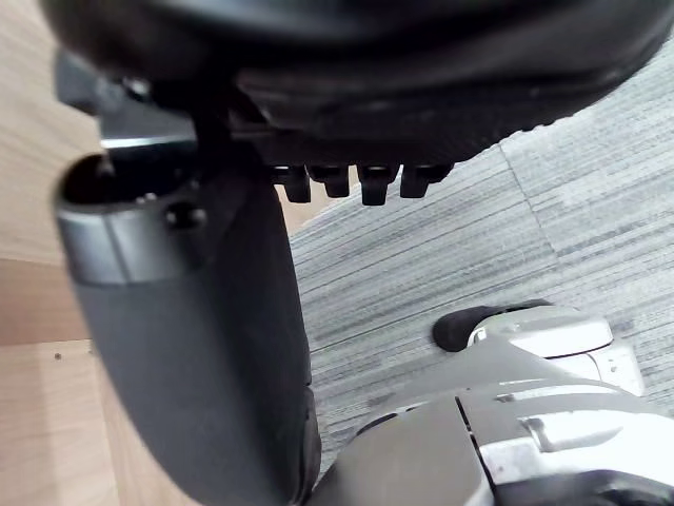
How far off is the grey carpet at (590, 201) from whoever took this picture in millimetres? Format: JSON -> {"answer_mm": 520}
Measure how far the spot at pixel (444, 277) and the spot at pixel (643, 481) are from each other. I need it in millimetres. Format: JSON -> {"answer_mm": 510}
